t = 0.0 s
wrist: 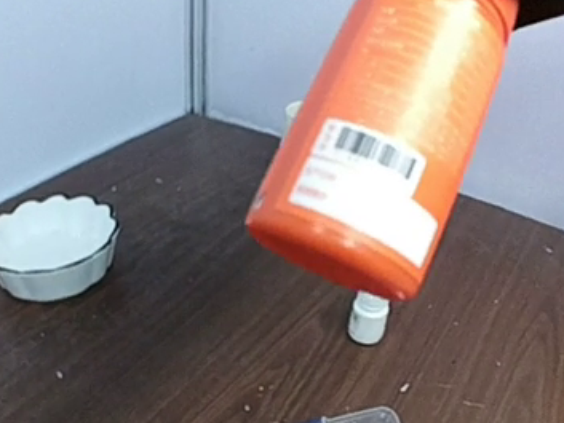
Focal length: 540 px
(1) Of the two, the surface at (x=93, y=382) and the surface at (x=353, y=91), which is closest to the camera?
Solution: The surface at (x=353, y=91)
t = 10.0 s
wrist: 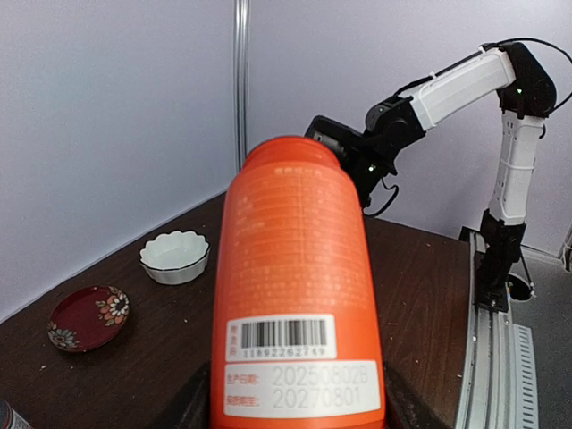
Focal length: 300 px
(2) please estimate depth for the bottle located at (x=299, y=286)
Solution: 2.9 in
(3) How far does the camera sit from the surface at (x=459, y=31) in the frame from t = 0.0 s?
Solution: 5.4 in
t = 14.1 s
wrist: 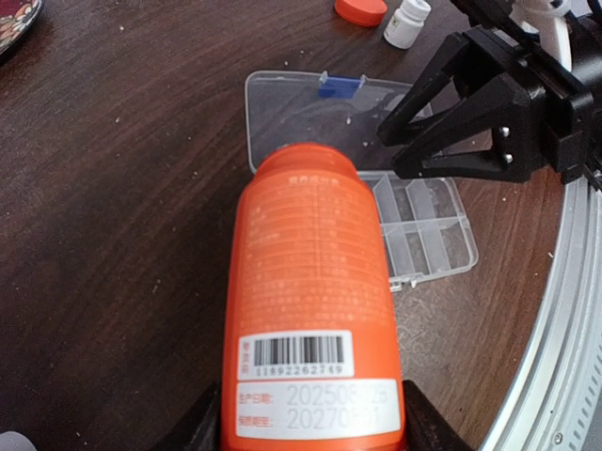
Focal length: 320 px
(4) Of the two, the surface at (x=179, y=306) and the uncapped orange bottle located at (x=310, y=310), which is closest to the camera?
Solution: The uncapped orange bottle located at (x=310, y=310)
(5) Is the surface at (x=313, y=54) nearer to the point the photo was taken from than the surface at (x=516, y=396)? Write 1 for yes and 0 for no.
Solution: 0
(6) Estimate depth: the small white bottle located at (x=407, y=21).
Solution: 9.2 in
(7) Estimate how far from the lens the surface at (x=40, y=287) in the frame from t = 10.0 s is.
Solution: 17.9 in
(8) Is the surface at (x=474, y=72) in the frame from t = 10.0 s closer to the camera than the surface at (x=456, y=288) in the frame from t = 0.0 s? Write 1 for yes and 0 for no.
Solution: 1
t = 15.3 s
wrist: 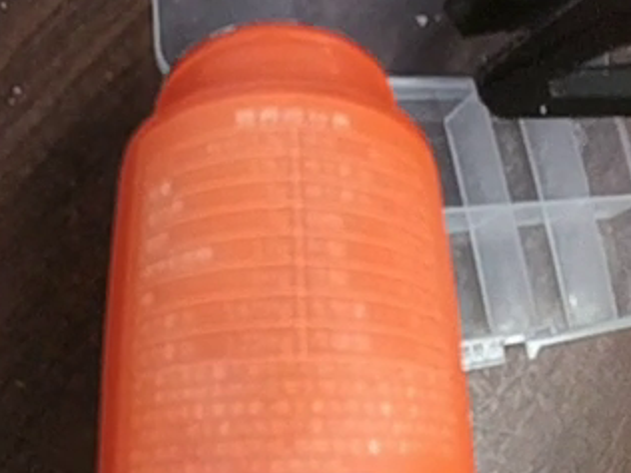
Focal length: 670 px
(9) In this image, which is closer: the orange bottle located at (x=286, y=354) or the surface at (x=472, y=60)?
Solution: The orange bottle located at (x=286, y=354)
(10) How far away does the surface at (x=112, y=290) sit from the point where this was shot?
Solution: 3.4 in
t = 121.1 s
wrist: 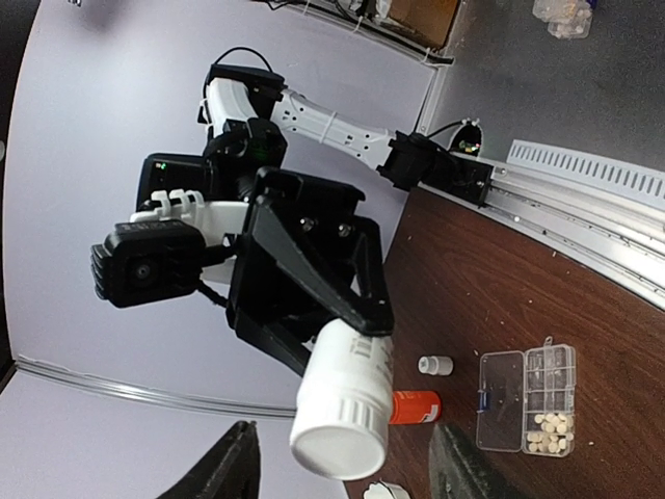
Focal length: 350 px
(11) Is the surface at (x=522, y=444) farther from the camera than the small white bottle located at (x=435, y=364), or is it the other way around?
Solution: The small white bottle located at (x=435, y=364)
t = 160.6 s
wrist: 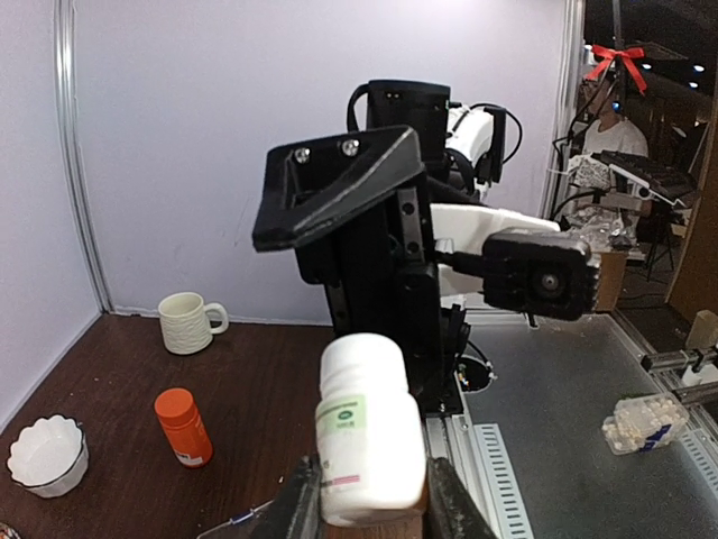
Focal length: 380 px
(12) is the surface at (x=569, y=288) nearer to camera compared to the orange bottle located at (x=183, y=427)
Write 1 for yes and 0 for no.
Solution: 1
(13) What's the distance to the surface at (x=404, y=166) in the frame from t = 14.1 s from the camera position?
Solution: 6.5 in
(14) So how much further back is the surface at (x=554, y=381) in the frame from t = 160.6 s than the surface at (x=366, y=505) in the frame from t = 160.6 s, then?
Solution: 21.3 in
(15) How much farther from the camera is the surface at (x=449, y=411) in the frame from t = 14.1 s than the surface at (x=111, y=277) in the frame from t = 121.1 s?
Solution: 1.1 in
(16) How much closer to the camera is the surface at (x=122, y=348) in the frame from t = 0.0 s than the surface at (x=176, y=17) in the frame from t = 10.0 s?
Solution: 6.9 in
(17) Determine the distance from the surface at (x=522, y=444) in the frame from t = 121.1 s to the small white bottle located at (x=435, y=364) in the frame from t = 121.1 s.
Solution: 7.4 in
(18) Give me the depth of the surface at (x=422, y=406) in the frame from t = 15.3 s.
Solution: 2.9 in
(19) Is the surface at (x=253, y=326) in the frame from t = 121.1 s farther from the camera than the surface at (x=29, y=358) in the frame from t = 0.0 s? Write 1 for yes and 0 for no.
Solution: 0
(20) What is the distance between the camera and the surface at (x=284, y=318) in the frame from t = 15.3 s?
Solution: 2.9 in
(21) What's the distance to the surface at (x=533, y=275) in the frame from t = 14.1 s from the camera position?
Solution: 8.2 in
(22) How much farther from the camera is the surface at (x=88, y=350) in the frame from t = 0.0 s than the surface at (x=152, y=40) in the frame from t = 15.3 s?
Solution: 9.9 in
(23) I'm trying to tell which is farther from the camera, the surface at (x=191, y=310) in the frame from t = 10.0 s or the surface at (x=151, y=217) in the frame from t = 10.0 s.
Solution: The surface at (x=151, y=217) in the frame from t = 10.0 s
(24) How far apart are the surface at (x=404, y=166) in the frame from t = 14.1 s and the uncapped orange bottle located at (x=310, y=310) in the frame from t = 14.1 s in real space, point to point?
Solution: 4.7 in
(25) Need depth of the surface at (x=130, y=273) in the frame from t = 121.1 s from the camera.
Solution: 5.3 in
